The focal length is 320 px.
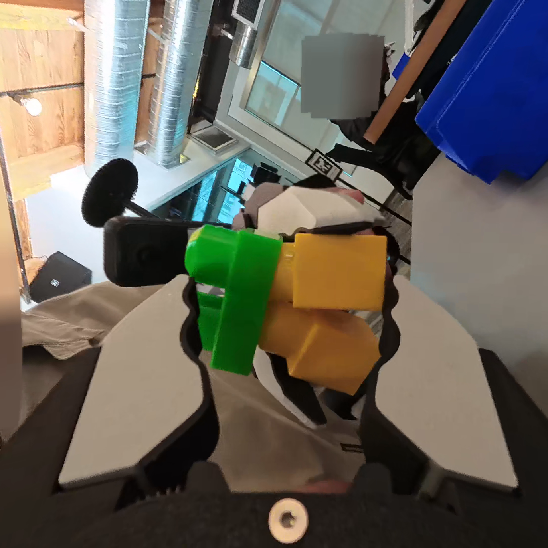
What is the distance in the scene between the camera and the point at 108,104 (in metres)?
2.929

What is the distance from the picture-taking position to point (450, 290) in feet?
1.004

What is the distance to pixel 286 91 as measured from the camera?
16.377 ft

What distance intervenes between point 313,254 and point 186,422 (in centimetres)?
8.0

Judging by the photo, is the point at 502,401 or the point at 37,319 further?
the point at 37,319

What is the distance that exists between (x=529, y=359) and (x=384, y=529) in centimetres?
18.9

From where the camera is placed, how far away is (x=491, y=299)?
9.47 inches

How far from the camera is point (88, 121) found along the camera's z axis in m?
3.101

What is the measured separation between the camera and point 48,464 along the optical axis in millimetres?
60

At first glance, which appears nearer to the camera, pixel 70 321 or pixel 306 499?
pixel 306 499

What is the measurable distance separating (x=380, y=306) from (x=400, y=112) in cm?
90.7

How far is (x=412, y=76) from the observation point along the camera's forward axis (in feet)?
2.097

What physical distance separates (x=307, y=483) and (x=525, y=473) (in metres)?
0.275

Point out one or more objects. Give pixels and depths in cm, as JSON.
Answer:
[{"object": "green block", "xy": [240, 305], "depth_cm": 14.0}, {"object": "yellow blocks", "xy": [336, 276], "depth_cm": 12.7}]

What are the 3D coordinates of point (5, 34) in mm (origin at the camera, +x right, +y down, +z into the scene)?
(-1911, -1699, 2591)

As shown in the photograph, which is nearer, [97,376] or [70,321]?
[97,376]

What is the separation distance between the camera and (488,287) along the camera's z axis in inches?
9.92

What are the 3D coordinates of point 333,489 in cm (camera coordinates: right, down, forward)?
(5.5, 19.7, 27.5)
